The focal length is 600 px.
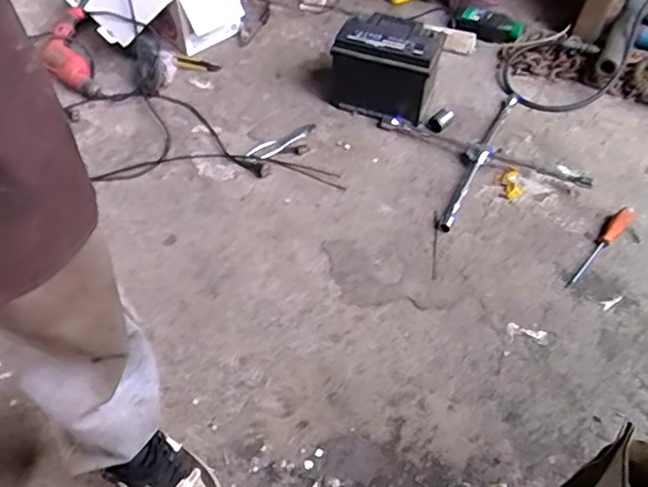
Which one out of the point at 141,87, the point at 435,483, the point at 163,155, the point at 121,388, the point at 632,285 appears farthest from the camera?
the point at 141,87

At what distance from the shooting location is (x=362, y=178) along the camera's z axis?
1.49 meters

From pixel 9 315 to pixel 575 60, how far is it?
1.56 meters

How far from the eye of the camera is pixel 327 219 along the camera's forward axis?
1.36 meters

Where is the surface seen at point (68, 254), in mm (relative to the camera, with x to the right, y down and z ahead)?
(-241, 10, 565)

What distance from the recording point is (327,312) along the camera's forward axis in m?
1.18

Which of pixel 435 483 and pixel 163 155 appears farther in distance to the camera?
pixel 163 155

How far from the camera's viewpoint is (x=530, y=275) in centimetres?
122.9

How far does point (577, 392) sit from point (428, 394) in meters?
0.27

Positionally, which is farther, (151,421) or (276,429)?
(276,429)

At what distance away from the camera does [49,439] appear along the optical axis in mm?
1002

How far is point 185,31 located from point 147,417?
1271 millimetres

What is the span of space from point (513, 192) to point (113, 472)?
3.347 ft

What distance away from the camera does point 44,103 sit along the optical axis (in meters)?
0.49

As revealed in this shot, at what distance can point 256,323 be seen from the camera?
1169 mm

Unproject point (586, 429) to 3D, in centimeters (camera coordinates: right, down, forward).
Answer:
(44.7, 31.7, 101.9)

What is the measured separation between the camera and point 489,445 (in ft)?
3.31

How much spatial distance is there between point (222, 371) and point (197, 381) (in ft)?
0.15

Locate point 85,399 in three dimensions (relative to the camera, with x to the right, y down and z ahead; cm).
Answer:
(-28.0, 18.4, 70.3)

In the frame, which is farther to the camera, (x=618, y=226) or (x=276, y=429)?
(x=618, y=226)

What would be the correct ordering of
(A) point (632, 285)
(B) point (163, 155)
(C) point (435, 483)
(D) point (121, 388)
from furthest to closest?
1. (B) point (163, 155)
2. (A) point (632, 285)
3. (C) point (435, 483)
4. (D) point (121, 388)

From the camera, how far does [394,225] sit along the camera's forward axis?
1.35 m

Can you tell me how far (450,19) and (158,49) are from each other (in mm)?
912
